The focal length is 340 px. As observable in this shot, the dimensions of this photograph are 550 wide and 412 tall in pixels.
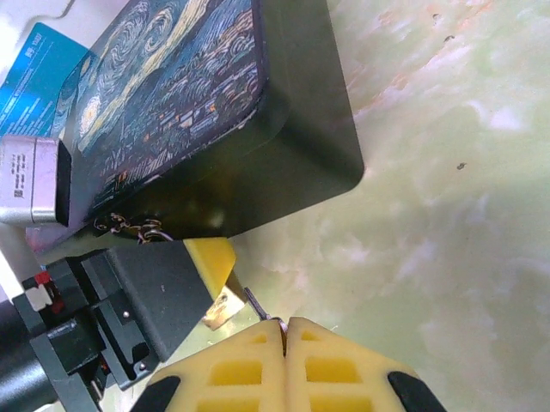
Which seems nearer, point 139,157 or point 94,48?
point 139,157

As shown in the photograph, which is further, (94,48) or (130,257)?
(94,48)

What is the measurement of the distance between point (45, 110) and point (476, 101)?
42.6cm

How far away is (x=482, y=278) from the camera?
134 mm

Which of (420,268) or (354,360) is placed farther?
(420,268)

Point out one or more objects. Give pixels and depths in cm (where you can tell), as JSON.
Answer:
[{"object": "key", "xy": [255, 301]}, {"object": "small brass padlock", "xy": [223, 309], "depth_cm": 20.4}, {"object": "starry box", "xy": [189, 112], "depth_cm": 14.5}]

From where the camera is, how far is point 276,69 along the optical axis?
0.403 ft

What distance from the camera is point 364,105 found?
193mm

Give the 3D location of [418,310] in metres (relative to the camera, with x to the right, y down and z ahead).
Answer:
(0.062, 0.045, 0.146)

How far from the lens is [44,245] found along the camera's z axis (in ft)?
0.715

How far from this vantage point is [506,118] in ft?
0.472

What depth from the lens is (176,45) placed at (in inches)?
6.78

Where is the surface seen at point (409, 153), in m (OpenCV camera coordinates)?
(0.066, -0.027, 0.168)

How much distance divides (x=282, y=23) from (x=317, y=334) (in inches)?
4.96

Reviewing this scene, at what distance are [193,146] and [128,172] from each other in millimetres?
53

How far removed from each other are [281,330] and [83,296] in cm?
10.8

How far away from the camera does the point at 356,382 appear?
66 millimetres

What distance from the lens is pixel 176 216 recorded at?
0.609ft
